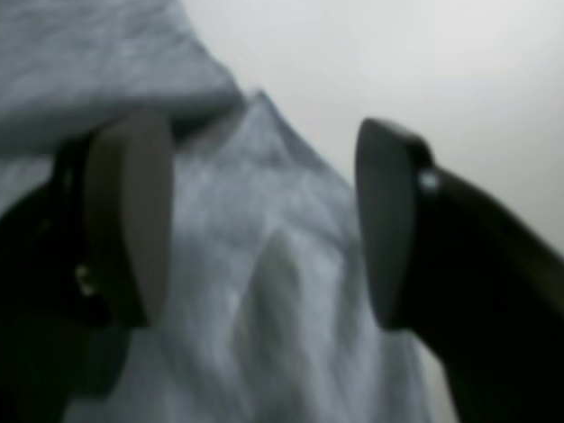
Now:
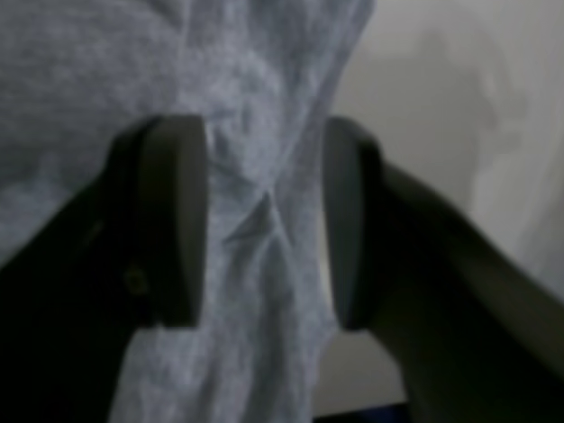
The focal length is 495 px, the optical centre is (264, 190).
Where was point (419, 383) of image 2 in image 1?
on the gripper
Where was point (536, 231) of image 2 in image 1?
out of view
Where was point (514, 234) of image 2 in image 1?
out of view
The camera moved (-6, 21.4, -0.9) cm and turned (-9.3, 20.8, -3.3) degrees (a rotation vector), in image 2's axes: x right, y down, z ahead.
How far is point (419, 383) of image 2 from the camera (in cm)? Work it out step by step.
Match in image 1: it moves with the camera, so can't triangulate
Estimated depth ≈ 8.2 cm
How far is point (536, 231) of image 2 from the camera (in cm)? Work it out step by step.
Match in image 1: out of view, so can't triangulate
Estimated depth ≈ 31.7 cm
